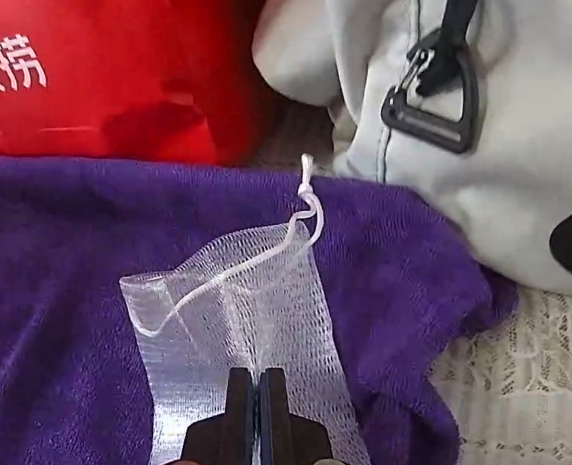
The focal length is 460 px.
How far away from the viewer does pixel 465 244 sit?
15.4 centimetres

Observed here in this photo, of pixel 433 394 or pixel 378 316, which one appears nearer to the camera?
pixel 433 394

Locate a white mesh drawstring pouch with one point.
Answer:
(246, 302)

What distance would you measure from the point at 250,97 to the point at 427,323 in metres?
0.14

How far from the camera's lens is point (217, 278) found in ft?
0.45

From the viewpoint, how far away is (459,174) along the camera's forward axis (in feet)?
0.47

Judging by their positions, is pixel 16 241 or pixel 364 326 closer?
pixel 364 326

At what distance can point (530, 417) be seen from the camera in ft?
0.45

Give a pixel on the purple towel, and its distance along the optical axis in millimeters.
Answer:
(9, 354), 171 millimeters

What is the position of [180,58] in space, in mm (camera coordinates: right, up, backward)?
(-39, 67, -161)

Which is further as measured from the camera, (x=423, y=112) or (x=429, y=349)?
(x=423, y=112)

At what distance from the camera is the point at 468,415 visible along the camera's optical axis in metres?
0.14

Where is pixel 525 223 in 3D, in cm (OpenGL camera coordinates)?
(8.2, 0.4, -14.0)

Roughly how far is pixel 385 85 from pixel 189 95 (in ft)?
0.25

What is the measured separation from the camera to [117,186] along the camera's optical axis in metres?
0.19

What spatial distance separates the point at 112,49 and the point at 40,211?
0.10m

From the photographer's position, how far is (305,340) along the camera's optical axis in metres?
0.14

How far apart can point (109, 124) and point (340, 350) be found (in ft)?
0.44

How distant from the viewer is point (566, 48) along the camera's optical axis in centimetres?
10.4
